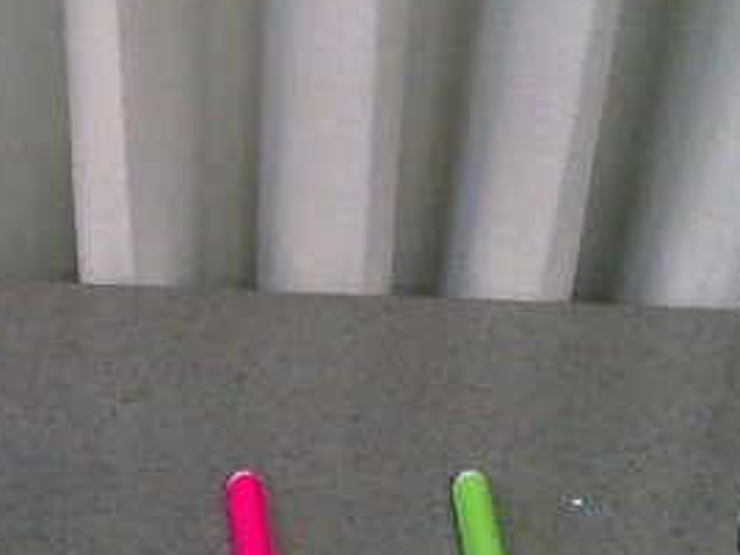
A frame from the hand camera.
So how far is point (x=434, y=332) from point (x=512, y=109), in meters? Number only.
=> 0.129
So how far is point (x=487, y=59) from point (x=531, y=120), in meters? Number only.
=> 0.040
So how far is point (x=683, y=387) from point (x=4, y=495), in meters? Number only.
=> 0.347
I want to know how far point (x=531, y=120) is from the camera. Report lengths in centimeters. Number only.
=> 60.9
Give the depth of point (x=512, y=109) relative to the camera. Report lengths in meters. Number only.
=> 0.611
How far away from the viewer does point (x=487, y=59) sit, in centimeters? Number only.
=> 60.9
